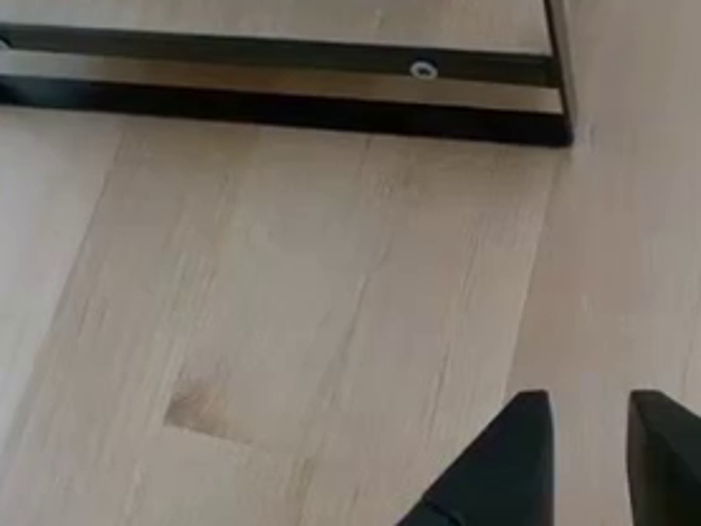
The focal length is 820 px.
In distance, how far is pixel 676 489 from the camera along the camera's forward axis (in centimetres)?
8.0

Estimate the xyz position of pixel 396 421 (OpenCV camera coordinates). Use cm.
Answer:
(1.3, 4.3, 22.4)

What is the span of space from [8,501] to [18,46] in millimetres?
130

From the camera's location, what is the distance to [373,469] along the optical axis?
0.726 feet

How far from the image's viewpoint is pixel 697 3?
0.785ft

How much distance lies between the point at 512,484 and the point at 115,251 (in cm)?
21.5

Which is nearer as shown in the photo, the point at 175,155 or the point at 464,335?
the point at 464,335

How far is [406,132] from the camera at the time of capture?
253 millimetres

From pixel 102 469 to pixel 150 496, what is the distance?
0.058ft

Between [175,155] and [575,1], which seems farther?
[175,155]

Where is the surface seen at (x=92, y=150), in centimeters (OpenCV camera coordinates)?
(-8.0, -3.6, 28.8)

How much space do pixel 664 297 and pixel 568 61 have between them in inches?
2.67

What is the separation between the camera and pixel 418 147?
0.251 m

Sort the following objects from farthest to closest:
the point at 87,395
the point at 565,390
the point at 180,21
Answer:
the point at 87,395 → the point at 180,21 → the point at 565,390

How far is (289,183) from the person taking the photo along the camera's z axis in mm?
261

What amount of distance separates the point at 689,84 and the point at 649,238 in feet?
0.167

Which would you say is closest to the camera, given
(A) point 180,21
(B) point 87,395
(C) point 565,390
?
(C) point 565,390

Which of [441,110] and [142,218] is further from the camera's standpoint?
[142,218]

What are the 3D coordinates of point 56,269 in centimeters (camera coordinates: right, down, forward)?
(-8.8, 0.2, 27.5)

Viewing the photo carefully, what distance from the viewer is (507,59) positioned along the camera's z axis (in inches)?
7.97

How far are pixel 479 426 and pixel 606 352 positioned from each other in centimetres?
3.9

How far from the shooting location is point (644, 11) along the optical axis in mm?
244

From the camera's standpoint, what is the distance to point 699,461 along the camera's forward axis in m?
0.078
